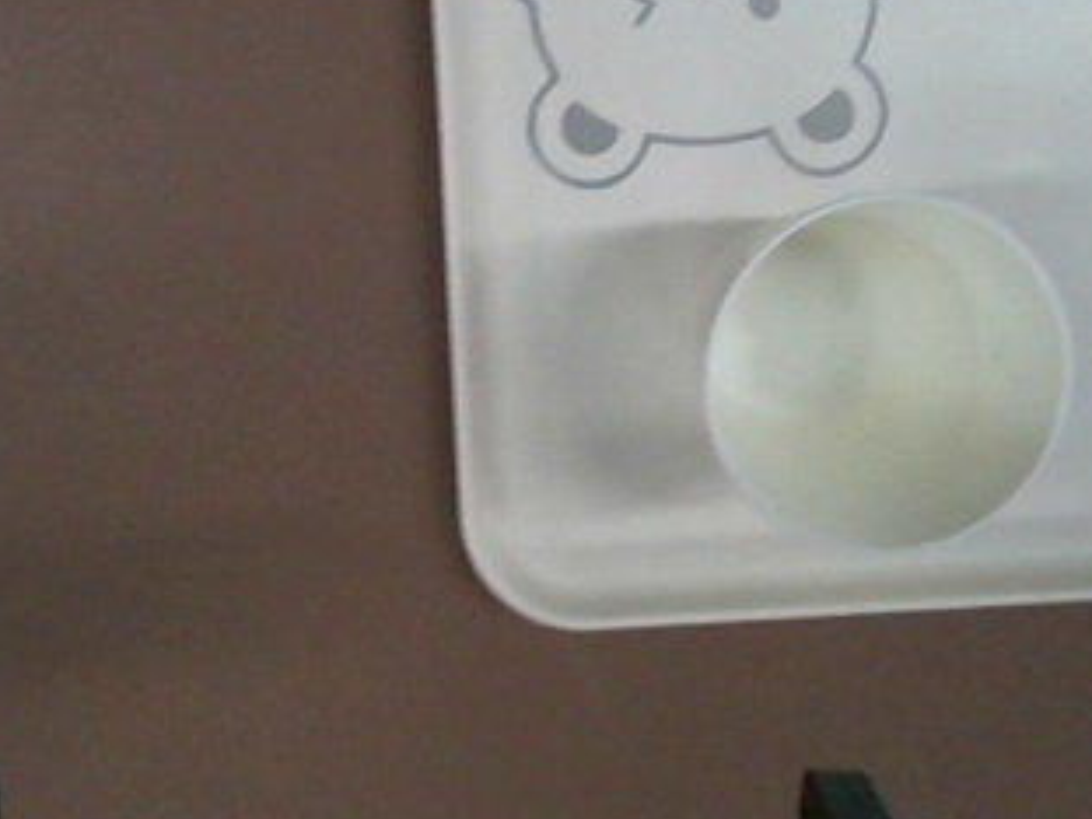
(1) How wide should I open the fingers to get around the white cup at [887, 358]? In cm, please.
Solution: 8.8 centimeters
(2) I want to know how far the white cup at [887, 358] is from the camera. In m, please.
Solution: 0.363 meters
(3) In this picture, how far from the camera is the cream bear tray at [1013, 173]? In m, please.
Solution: 0.357 meters
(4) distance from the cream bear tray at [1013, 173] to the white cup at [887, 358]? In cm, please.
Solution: 5.9 centimeters
